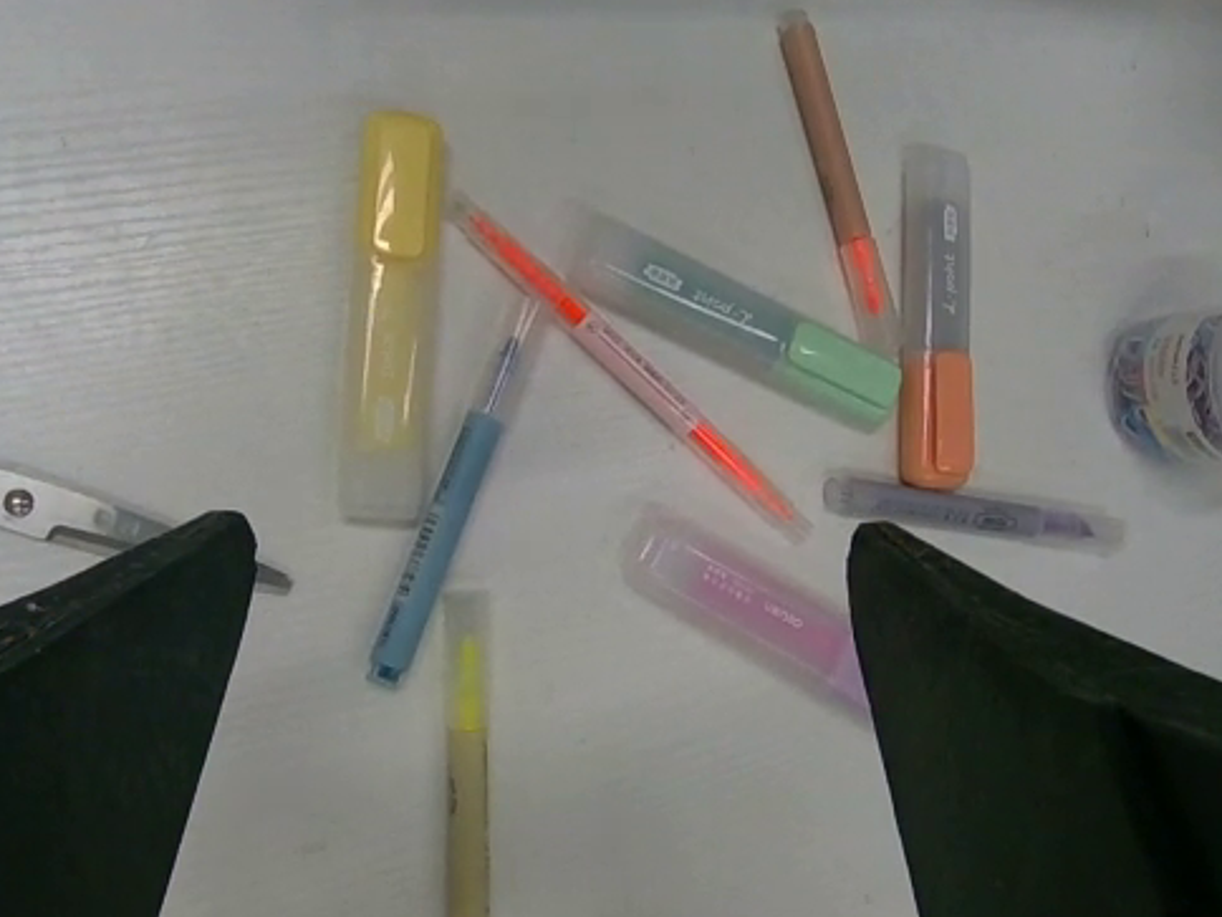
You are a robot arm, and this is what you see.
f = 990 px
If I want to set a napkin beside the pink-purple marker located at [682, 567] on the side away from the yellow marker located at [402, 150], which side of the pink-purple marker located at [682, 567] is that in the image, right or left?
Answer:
right
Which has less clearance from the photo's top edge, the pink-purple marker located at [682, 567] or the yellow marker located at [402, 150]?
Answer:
the yellow marker
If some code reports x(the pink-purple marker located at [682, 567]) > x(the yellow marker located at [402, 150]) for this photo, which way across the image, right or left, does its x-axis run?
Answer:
right
